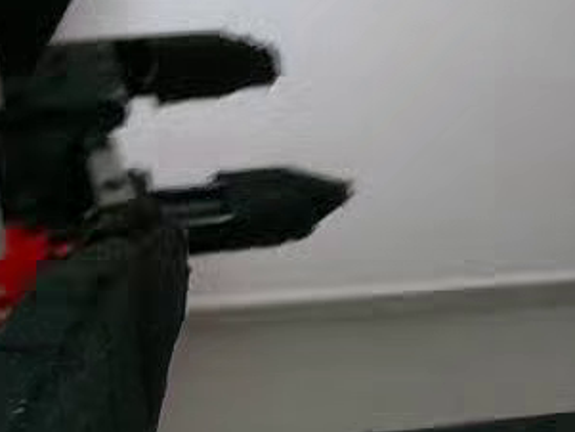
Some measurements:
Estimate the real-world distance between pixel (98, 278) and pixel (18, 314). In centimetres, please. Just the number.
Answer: 0.8
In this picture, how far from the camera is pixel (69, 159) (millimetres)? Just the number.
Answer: 252
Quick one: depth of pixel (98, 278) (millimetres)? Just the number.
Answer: 83
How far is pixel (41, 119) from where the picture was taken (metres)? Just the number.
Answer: 0.248
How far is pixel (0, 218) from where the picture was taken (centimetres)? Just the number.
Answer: 24.5
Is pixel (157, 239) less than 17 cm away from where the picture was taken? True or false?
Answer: True
